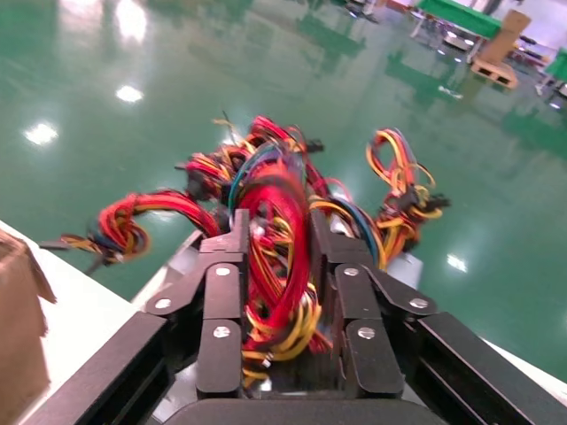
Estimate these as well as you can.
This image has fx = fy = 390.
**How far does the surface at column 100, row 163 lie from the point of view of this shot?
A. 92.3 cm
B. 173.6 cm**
B.

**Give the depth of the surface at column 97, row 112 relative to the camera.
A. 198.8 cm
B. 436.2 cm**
A.

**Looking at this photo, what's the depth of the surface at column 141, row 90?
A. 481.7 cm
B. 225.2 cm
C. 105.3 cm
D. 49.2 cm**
B.

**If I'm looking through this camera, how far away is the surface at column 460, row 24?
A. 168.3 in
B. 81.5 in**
A.

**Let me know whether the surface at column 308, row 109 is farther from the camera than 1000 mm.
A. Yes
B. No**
A.

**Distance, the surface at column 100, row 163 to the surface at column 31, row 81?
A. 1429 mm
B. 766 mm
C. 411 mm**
B.

